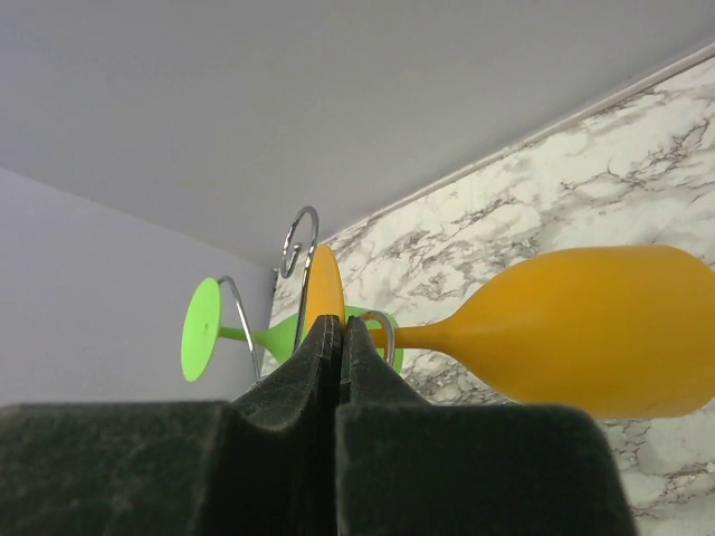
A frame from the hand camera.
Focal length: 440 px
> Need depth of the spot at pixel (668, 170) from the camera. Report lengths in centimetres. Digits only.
44.1
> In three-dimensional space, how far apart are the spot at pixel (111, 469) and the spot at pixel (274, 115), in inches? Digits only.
24.3
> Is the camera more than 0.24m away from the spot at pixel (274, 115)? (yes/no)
Yes.
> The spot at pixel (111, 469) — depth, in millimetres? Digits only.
30
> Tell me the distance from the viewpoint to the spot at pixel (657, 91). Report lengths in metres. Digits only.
0.478
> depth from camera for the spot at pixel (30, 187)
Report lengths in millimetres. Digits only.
759
